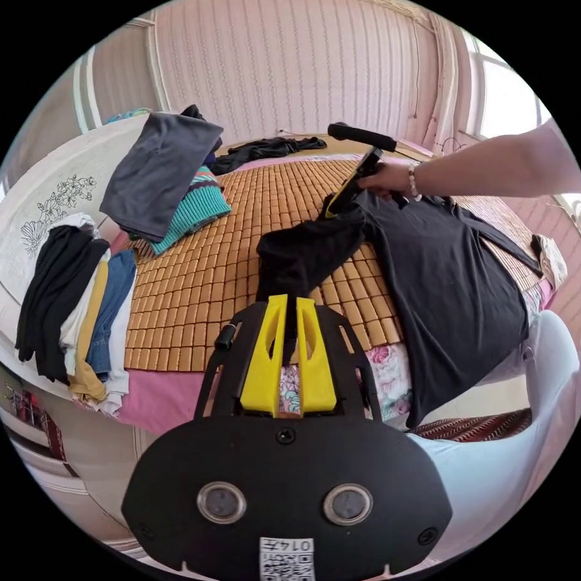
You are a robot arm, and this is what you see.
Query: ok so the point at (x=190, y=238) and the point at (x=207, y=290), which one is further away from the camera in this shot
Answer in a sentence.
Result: Seen from the camera, of the point at (x=190, y=238) and the point at (x=207, y=290) the further one is the point at (x=190, y=238).
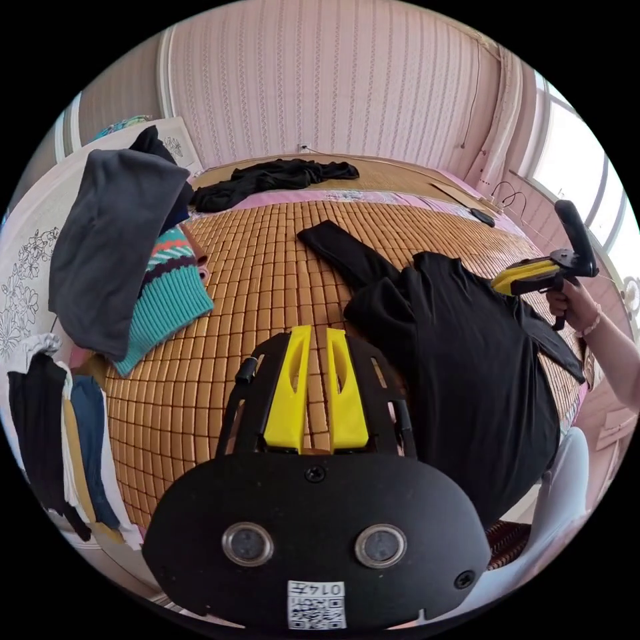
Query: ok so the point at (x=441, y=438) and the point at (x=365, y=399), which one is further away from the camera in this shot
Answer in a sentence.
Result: Seen from the camera, of the point at (x=441, y=438) and the point at (x=365, y=399) the further one is the point at (x=441, y=438).
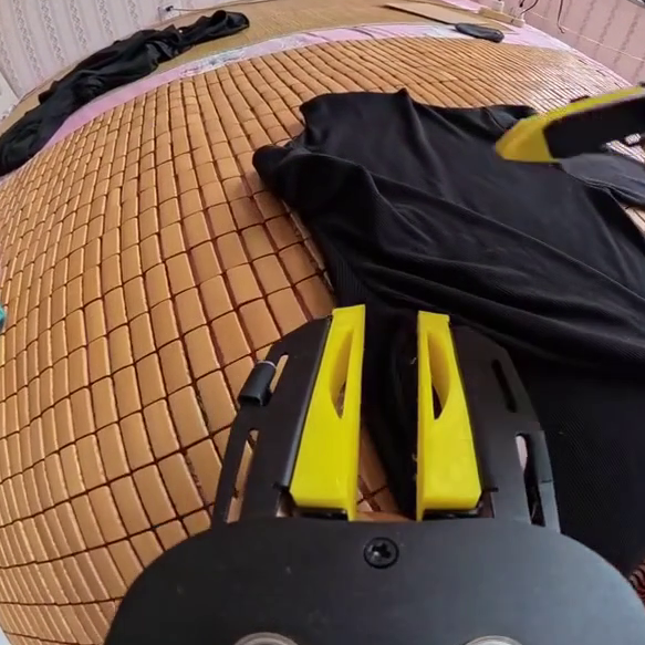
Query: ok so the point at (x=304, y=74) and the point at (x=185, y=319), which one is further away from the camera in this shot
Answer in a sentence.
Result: Seen from the camera, of the point at (x=304, y=74) and the point at (x=185, y=319) the further one is the point at (x=304, y=74).
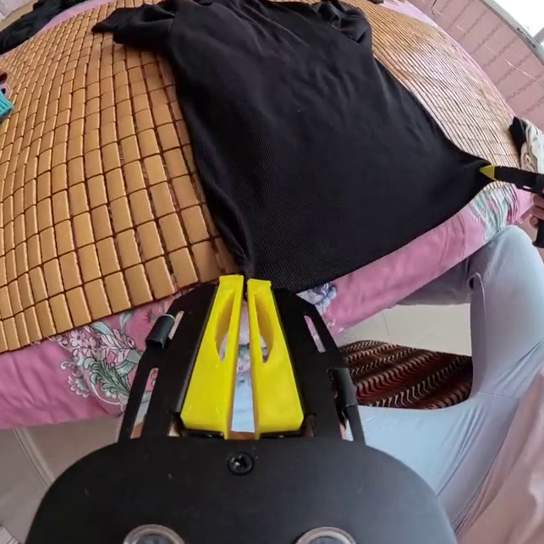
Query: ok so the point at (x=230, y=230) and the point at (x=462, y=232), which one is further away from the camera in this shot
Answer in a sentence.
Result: Seen from the camera, of the point at (x=230, y=230) and the point at (x=462, y=232) the further one is the point at (x=462, y=232).
